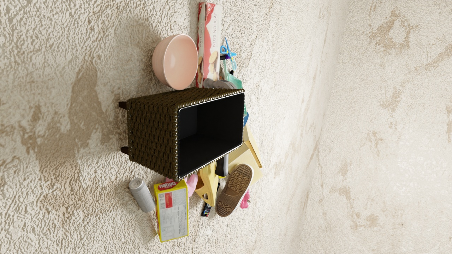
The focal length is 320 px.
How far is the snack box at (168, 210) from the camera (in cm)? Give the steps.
Endpoints: (170, 181), (175, 239)
True size ~ 17.4 cm
Apparent size = sqrt((175 - 170)**2 + (239 - 181)**2) = 58 px
Depth = focal length * true size / apparent size = 320 * 17.4 / 58 = 96.0 cm
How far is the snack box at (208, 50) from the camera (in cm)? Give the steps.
Endpoints: (205, 2), (202, 87)
True size ~ 27.3 cm
Apparent size = sqrt((205 - 202)**2 + (87 - 2)**2) = 85 px
Depth = focal length * true size / apparent size = 320 * 27.3 / 85 = 102.8 cm
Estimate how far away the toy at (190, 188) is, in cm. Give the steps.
Endpoints: (165, 181), (197, 181)
True size ~ 10.4 cm
Apparent size = 197 - 165 = 32 px
Depth = focal length * true size / apparent size = 320 * 10.4 / 32 = 104.0 cm
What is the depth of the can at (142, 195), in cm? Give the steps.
Endpoints: (133, 179), (150, 211)
True size ~ 10.2 cm
Apparent size = sqrt((150 - 133)**2 + (211 - 179)**2) = 36 px
Depth = focal length * true size / apparent size = 320 * 10.2 / 36 = 90.7 cm
